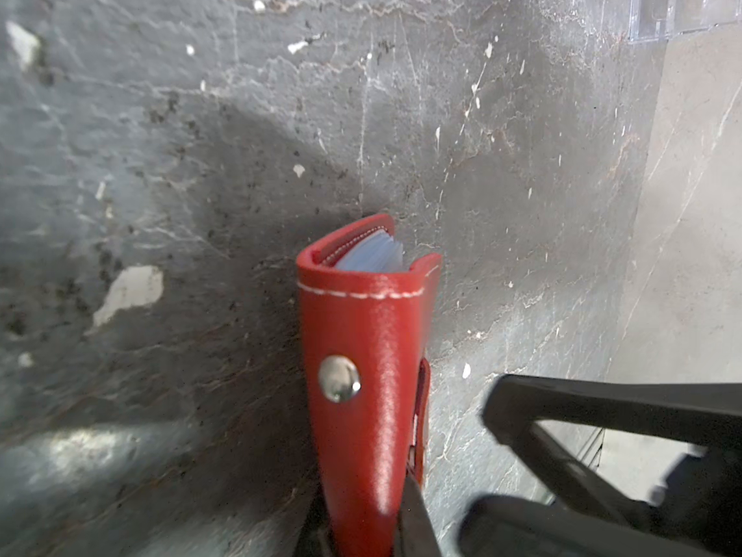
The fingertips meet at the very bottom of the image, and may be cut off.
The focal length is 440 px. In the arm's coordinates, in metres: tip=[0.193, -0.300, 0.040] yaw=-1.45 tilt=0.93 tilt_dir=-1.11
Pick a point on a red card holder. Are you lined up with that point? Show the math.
Red card holder: pixel (366, 313)
Where the gripper would land if lowered vertically: (271, 462)
Offset right in the image: about -0.014 m (measured in the arm's xy plane; from this camera angle, the point appears right of the landing spot)
Offset up in the image: about 0.049 m
Image right, in the arm's axes = (cos(yaw), sin(yaw)) = (cos(-1.45), sin(-1.45)) = (0.121, -0.993)
Image up, in the arm's axes = (-sin(yaw), cos(yaw)) = (0.993, 0.121)
Move = offset right * image right + offset up * image up = -0.014 * (0.121, -0.993) + 0.049 * (0.993, 0.121) = (0.047, 0.020) m
New position = tip + move = (0.193, -0.300) + (0.047, 0.020) = (0.240, -0.280) m
Distance to move = sqrt(0.047^2 + 0.020^2) = 0.051 m
Lined up (within 0.02 m)? 0.051 >= 0.02, so no
